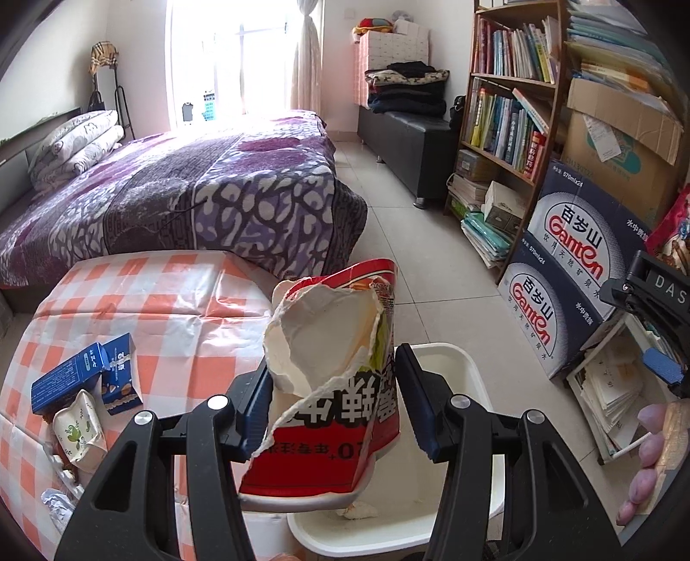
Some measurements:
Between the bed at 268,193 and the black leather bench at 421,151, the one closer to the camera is the bed.
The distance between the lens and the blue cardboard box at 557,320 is 19.9 in.
